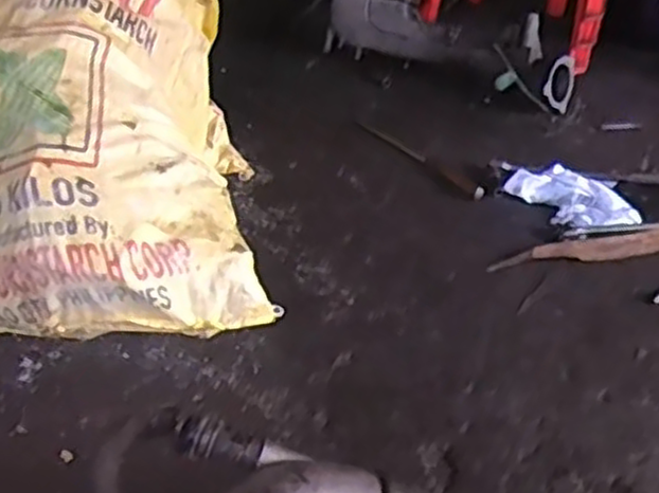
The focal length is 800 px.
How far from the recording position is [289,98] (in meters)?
1.891

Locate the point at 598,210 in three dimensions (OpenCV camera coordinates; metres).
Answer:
(0.483, -0.065, 1.463)

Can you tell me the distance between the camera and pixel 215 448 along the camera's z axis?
2.510 feet

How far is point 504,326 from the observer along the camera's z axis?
3.903ft

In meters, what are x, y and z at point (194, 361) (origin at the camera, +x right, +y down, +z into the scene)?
(-0.194, 0.165, 1.132)

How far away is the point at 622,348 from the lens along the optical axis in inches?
45.83

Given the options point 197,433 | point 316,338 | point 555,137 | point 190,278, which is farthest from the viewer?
point 555,137

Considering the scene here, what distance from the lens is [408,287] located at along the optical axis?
127.1 centimetres

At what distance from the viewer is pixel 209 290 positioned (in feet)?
3.518

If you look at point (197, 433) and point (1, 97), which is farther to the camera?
point (1, 97)

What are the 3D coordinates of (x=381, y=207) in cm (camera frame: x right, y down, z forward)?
(9.5, -7.1, 147.5)

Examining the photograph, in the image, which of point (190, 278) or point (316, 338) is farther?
point (316, 338)

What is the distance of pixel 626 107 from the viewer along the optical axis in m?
1.914

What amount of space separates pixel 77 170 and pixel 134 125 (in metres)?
0.120

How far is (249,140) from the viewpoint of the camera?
1.714 meters

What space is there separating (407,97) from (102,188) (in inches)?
37.42

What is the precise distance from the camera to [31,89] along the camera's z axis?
3.602 ft

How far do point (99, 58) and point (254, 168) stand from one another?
1.557ft

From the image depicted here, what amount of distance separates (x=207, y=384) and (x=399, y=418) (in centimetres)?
27.1

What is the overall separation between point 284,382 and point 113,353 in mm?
257

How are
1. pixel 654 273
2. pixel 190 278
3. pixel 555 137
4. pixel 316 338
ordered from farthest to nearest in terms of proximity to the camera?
pixel 555 137 > pixel 654 273 > pixel 316 338 > pixel 190 278

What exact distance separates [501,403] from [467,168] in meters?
0.606
